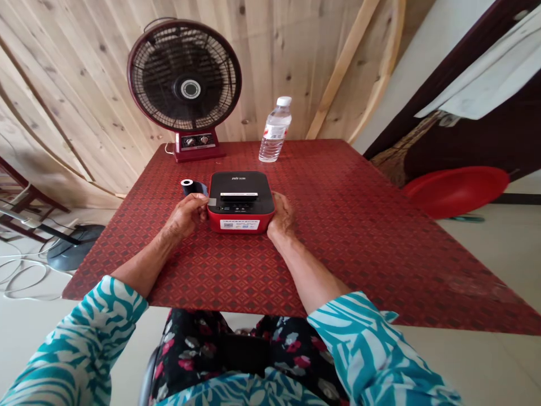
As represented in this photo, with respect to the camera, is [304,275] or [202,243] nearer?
[304,275]

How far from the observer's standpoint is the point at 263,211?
338 millimetres

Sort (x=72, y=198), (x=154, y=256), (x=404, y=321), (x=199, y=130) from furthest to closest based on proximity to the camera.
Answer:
(x=72, y=198) → (x=199, y=130) → (x=404, y=321) → (x=154, y=256)

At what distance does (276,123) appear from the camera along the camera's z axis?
51.5cm

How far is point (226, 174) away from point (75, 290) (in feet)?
1.339

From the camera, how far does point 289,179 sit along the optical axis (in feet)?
1.890

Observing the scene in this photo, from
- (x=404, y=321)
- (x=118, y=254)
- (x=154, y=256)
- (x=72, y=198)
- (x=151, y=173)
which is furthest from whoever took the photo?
(x=72, y=198)

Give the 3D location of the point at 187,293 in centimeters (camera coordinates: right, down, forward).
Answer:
(-13.4, 20.1, 27.8)

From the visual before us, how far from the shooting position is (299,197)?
518 millimetres

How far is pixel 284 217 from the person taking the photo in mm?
362

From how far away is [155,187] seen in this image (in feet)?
1.491

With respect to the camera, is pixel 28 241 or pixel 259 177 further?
pixel 28 241

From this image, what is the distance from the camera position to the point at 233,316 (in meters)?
1.028

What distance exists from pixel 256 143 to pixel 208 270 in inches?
24.70

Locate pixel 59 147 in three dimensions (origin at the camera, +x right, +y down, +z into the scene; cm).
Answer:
(-112.5, -41.2, 68.0)

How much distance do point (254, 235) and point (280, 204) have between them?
10.3 centimetres

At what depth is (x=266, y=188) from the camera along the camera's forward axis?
378 mm

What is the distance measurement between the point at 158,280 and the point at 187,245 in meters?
0.095

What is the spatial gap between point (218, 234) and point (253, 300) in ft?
0.535

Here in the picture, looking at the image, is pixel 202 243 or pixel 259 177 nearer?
pixel 202 243

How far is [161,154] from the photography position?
58.8 cm

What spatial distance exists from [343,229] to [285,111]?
1.327 ft

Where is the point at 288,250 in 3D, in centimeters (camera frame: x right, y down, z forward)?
(2.7, 10.8, 34.3)
